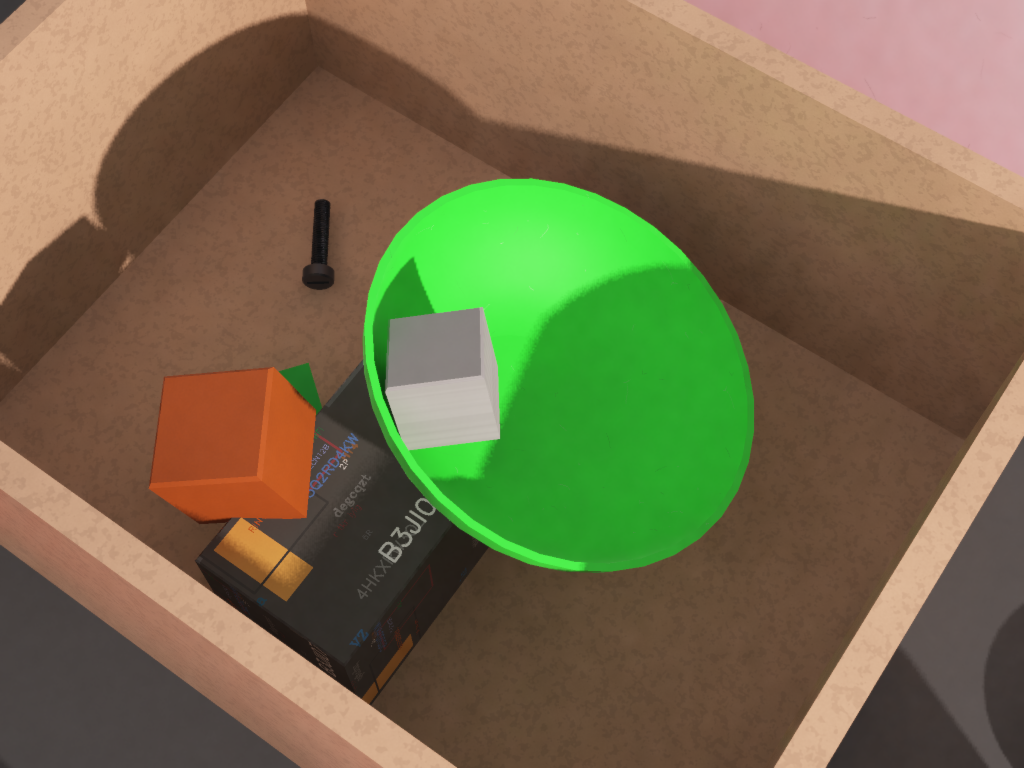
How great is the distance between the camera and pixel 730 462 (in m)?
0.56

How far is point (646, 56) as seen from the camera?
58.5 cm

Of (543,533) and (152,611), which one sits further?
(543,533)

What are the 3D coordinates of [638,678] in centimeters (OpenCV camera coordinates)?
(5.3, 12.4, 61.6)

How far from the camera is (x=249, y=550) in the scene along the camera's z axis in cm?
56.2

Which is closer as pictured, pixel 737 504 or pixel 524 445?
pixel 524 445

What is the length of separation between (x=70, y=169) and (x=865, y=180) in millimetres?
333

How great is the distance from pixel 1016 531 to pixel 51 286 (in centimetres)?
44.6

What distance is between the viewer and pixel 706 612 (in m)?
0.63

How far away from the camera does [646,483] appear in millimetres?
573

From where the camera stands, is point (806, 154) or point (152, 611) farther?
point (806, 154)

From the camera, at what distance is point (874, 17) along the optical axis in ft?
3.87

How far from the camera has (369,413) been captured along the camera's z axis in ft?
1.93

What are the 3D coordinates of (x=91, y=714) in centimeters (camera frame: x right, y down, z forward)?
(-17.7, 13.9, 61.4)

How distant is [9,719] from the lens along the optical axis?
613 mm

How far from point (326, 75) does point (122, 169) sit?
0.464 ft

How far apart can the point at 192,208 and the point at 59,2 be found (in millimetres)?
168
